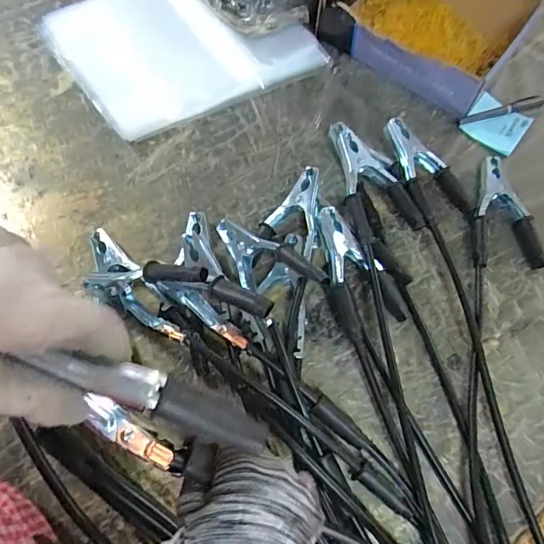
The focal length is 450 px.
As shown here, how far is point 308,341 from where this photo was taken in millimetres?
486

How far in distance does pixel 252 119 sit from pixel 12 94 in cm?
32.7

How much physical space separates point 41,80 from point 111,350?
53.9cm

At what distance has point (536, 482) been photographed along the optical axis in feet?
1.457

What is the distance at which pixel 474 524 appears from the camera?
1.405 ft

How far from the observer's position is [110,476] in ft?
1.307

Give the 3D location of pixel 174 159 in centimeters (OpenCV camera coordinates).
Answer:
(-12.5, -14.3, 57.2)

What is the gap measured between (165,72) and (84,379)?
20.27 inches

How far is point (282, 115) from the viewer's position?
60.0 cm

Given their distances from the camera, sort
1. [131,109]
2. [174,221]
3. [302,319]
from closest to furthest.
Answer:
[302,319] → [174,221] → [131,109]

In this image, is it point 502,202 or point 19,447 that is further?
point 502,202

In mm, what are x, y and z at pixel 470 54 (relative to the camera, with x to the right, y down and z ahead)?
(277, -305, 627)

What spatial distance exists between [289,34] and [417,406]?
0.520 meters

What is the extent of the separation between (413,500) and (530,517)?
0.403 feet

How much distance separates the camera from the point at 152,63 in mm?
620

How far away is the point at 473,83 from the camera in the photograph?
549 millimetres

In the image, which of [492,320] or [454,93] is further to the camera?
[454,93]

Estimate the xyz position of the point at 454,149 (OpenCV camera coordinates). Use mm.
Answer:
(239, -160, 585)

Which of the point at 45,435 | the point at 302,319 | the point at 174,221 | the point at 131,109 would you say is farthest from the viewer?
the point at 131,109

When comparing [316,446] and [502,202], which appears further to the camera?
[502,202]

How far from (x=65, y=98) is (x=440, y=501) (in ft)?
2.161

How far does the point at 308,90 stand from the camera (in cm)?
61.9

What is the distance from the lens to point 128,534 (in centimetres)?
41.3
